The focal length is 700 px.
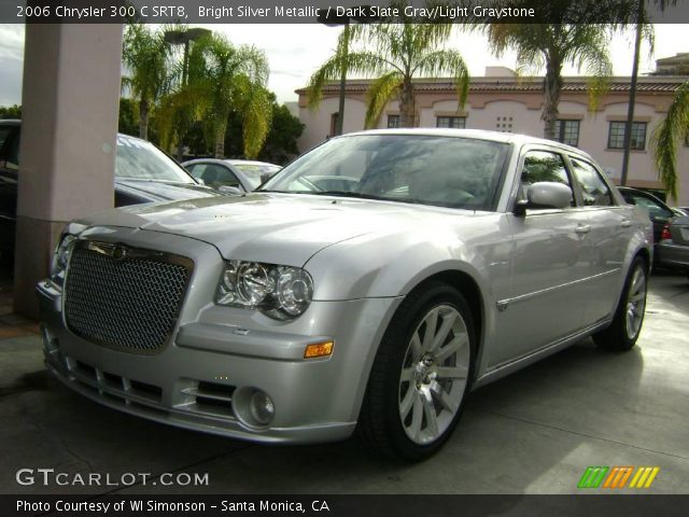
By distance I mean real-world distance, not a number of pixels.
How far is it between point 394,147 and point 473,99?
30715 mm

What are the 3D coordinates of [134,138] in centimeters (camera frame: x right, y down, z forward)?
(-225, -128, 748)

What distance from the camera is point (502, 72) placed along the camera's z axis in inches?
1492

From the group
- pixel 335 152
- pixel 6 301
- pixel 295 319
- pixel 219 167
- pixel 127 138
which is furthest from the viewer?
pixel 219 167

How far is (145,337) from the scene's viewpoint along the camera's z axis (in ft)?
9.14

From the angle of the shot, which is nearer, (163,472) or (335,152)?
(163,472)

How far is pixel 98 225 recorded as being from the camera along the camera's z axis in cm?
321

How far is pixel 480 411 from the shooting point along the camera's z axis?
3947 mm

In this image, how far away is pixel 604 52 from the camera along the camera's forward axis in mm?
17234

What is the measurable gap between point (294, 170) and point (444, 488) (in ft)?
7.56

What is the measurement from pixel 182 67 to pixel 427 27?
7.99 m

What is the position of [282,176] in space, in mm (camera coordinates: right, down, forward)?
(-396, -527, 4480)

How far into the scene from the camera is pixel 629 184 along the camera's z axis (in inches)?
1216

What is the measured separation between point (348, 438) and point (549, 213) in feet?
6.23

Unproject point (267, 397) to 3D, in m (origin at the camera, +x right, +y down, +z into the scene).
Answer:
(-0.29, 0.53, 2.65)

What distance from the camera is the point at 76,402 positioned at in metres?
3.66

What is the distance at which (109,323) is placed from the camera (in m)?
2.92

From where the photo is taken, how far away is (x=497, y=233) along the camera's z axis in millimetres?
3543

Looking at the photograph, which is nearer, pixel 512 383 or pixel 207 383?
pixel 207 383

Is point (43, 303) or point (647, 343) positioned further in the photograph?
point (647, 343)

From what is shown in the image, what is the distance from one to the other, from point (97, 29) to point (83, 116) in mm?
631

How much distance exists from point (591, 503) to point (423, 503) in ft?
2.39

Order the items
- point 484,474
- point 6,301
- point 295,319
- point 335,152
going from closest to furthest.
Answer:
point 295,319 → point 484,474 → point 335,152 → point 6,301
